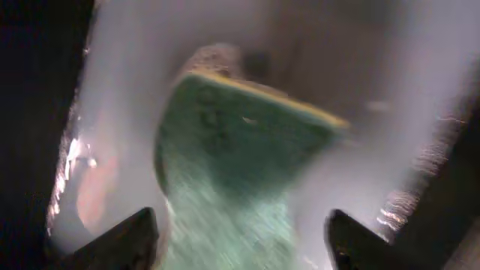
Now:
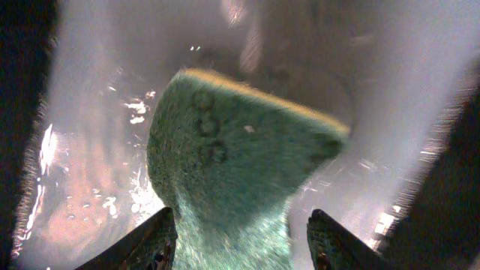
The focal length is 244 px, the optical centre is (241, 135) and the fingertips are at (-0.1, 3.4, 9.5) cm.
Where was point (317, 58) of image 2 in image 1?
[322, 52]
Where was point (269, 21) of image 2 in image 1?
[276, 17]
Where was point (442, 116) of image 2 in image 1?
[443, 118]
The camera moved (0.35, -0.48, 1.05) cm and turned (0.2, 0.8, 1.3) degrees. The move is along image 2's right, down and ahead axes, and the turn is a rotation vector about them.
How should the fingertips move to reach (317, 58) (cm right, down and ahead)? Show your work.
Match in image 1: (322, 52)
Lens distortion: small
Corrected for the turn = (322, 52) rotated by (-0.2, -0.8, -1.3) degrees = (316, 52)
Parallax in y = 52 − 58 = -6 px, too small to triangulate
Estimated depth ≈ 10.2 cm
Right of the camera = (x − centre x) × depth / focal length = (317 − 241) × 10.2 / 244 = 3.2 cm
Down from the camera = (y − centre y) × depth / focal length = (58 − 135) × 10.2 / 244 = -3.2 cm
From the fingertips = (right, down, depth) − fingertips = (3.2, -3.2, 10.2) − (-0.1, 3.4, 9.5) = (3.3, -6.6, 0.7) cm
Would closing now pinch that exact spot? no
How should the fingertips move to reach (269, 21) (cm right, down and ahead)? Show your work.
Match in image 1: (276, 17)
Lens distortion: small
Corrected for the turn = (276, 17) rotated by (-0.2, -0.8, -1.3) degrees = (270, 18)
Parallax in y = 18 − 21 = -3 px, too small to triangulate
Estimated depth ≈ 9.8 cm
Right of the camera = (x − centre x) × depth / focal length = (269 − 241) × 9.8 / 244 = 1.1 cm
Down from the camera = (y − centre y) × depth / focal length = (21 − 135) × 9.8 / 244 = -4.6 cm
From the fingertips = (right, down, depth) − fingertips = (1.1, -4.6, 9.8) − (-0.1, 3.4, 9.5) = (1.2, -8.0, 0.3) cm
Would closing now pinch that exact spot? no
